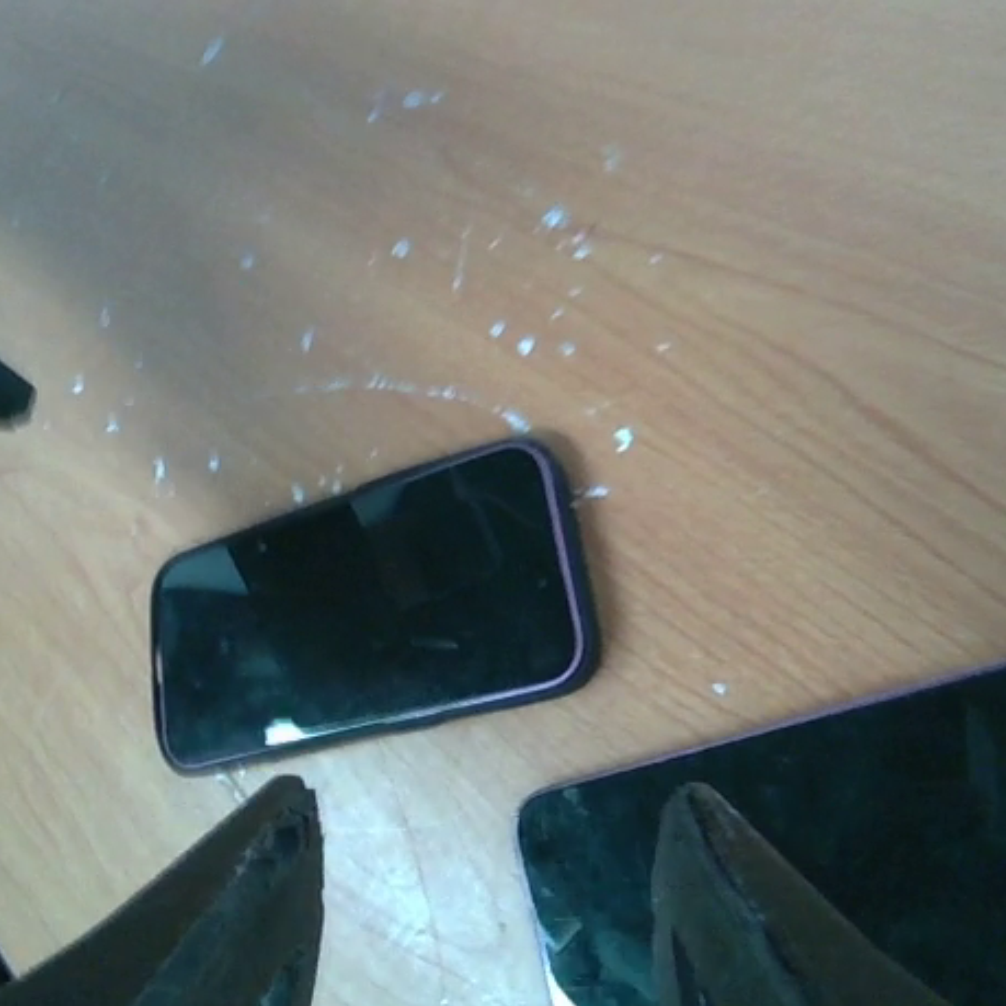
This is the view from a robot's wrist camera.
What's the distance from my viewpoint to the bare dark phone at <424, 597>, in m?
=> roughly 0.251 m
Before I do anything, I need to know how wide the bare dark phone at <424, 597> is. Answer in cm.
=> roughly 7.2 cm
